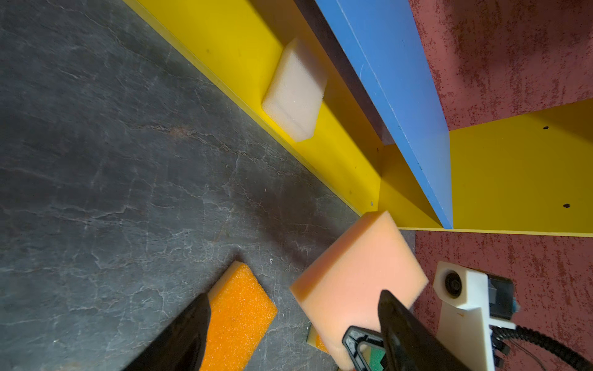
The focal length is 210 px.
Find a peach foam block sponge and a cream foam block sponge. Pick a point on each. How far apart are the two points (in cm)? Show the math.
Peach foam block sponge: pixel (369, 262), depth ≈ 17.4 cm
Cream foam block sponge: pixel (293, 98), depth ≈ 25.0 cm
Gap across the image ≈ 16.9 cm
Depth gap = 25.0 − 17.4 = 7.6 cm
Straight-line distance = √(gap across the image² + depth gap²) = √(16.9² + 7.6²) = 18.5 cm
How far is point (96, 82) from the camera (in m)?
0.153
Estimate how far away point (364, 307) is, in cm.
17.0
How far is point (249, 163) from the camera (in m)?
0.243
